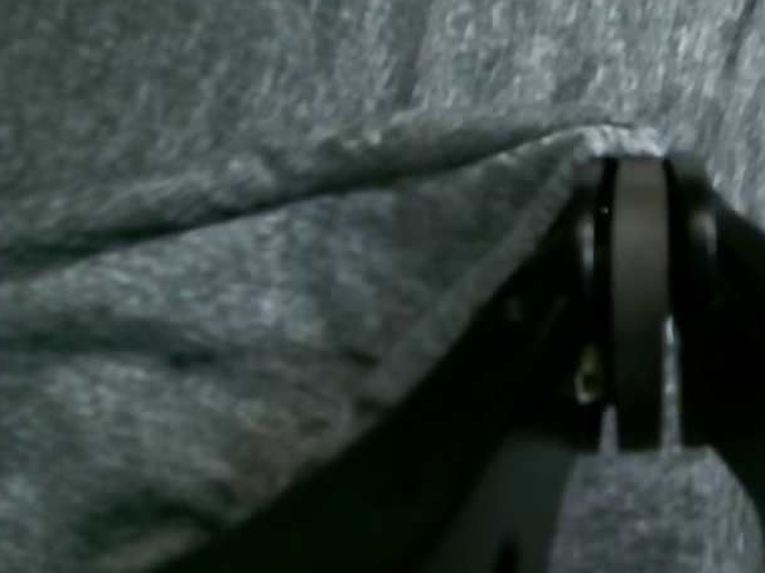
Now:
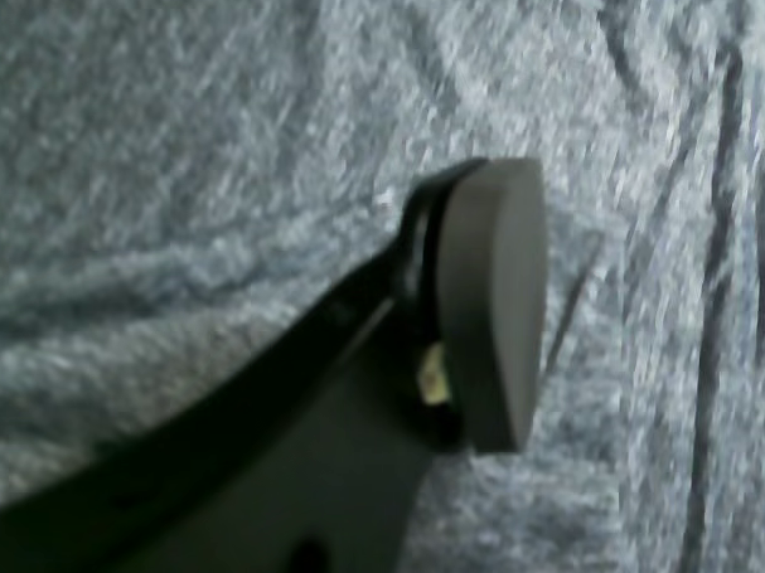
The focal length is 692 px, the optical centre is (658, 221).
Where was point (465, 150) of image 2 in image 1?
[508, 26]
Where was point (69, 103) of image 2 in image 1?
[102, 9]
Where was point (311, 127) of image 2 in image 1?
[345, 12]
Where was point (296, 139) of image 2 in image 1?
[332, 26]
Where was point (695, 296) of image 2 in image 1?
out of view
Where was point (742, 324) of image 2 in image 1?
out of view
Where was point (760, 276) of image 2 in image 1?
out of view
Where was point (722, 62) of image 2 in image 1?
out of view
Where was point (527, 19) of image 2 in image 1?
out of view
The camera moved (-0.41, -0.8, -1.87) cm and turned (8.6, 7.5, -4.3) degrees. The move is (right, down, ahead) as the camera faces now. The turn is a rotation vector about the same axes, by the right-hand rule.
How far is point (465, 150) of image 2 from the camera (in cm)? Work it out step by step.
Match in image 1: (508, 26)
Lens distortion: small
Corrected for the turn = (508, 26) rotated by (-8.6, -7.5, 4.3) degrees = (428, 115)
Parallax in x = 428 - 465 = -37 px
Pixels from centre = 428 - 658 = -230 px
Depth = (focal length * move right - pixels from centre * move ahead) / parallax = (692 * (-0.41) - (-230) * (-1.87)) / (-37) = (-283.72 - 430.1) / (-37) = -713.82 / (-37) = 19.3 cm
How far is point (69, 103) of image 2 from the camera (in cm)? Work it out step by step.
Match in image 1: (102, 9)
Lens distortion: small
Corrected for the turn = (102, 9) rotated by (-8.6, -7.5, 4.3) degrees = (-21, 53)
Parallax in x = -21 - 69 = -90 px
Pixels from centre = -21 - 658 = -679 px
Depth = (focal length * move right - pixels from centre * move ahead) / parallax = (692 * (-0.41) - (-679) * (-1.87)) / (-90) = (-283.72 - 1269.73) / (-90) = -1553.45 / (-90) = 17.3 cm
